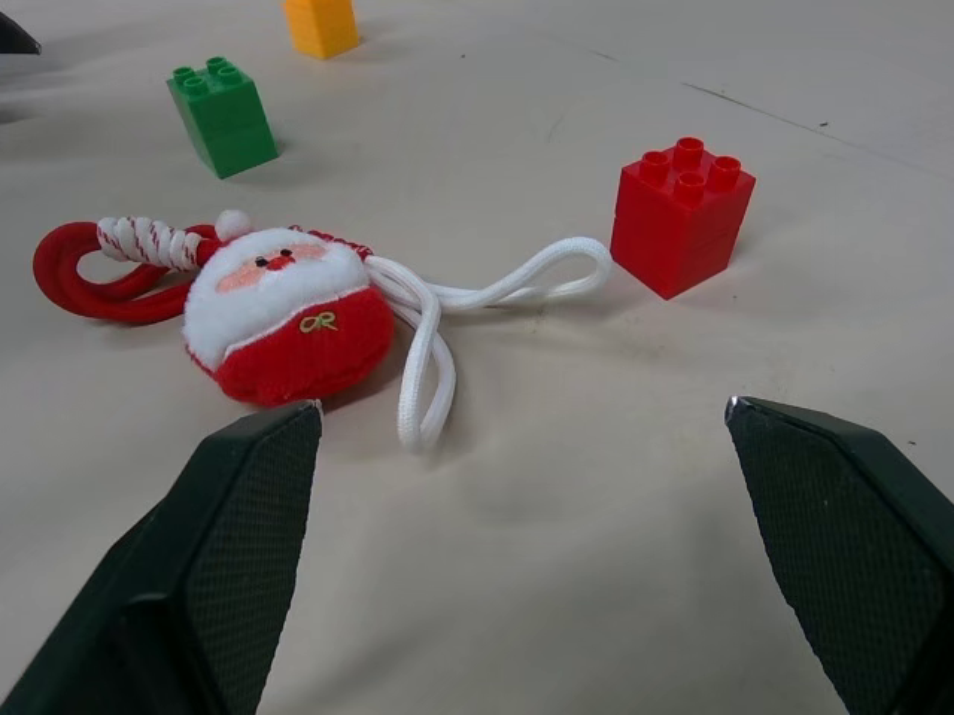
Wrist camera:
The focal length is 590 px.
Does the green cube @ (216,97) come in wider than 4.7 cm? Answer yes or no. No
Is the red cube @ (683,197) on the right-hand or left-hand side of the green cube @ (216,97) in this picture? right
Hey, can you tell me if the red cube @ (683,197) is wider than 9 cm? Answer yes or no. No
